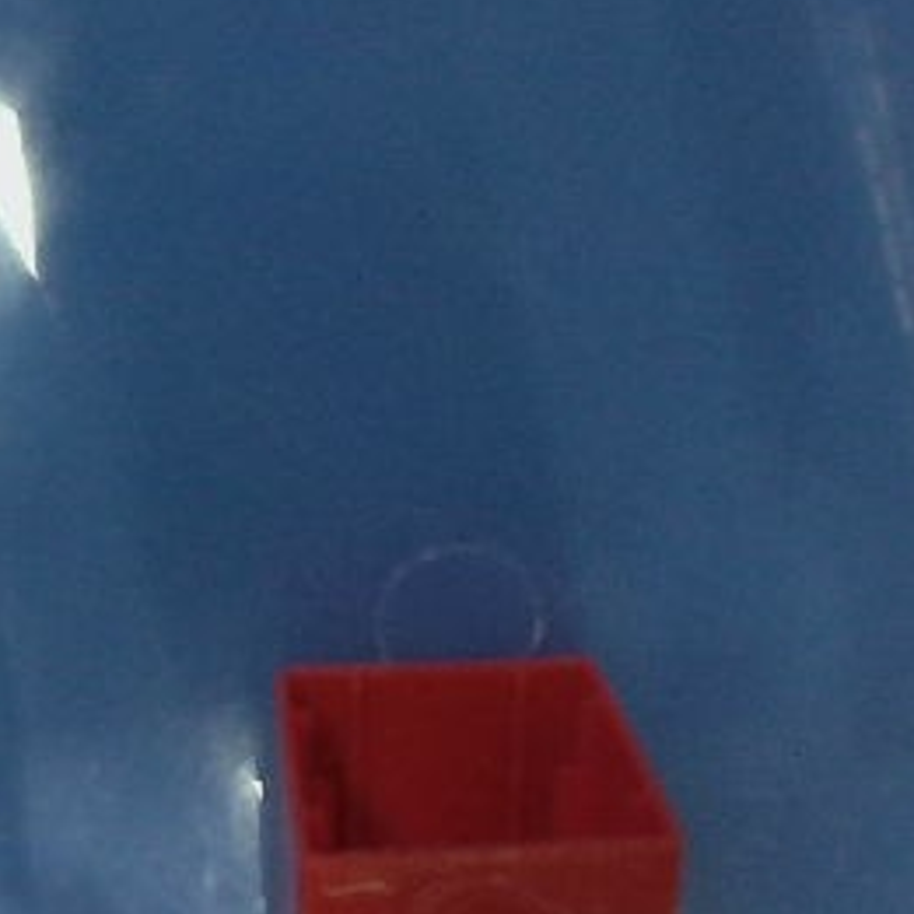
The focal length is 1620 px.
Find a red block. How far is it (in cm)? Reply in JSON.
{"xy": [481, 817], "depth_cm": 15.2}
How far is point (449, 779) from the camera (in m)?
0.15
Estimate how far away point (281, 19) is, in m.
0.14
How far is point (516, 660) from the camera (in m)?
0.16
